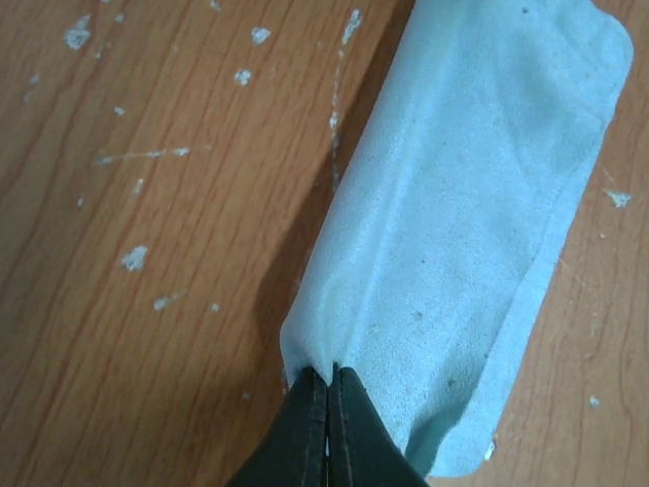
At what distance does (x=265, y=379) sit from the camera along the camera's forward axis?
3.82 inches

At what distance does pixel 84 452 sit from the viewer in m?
0.089

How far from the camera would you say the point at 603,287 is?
0.113m

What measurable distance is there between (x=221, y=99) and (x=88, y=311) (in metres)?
0.060

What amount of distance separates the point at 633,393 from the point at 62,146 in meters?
0.163

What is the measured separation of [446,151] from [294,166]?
0.040 meters

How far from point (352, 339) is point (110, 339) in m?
0.057

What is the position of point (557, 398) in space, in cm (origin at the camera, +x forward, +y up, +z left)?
(10.9, -4.2, -6.3)

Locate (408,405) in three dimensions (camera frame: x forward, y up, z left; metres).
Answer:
(0.098, -0.040, -0.021)

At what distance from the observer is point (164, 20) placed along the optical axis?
0.327 ft

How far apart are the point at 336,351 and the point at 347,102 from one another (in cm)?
6.3

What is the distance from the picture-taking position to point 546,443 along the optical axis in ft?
0.352

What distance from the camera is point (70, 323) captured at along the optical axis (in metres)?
0.091

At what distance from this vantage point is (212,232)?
0.320 feet

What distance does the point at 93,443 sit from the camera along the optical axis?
0.090m

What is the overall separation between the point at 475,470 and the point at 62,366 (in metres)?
0.104

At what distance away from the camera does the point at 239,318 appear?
0.097 m

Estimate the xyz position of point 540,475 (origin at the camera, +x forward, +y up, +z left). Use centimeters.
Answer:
(10.6, -6.2, -5.8)
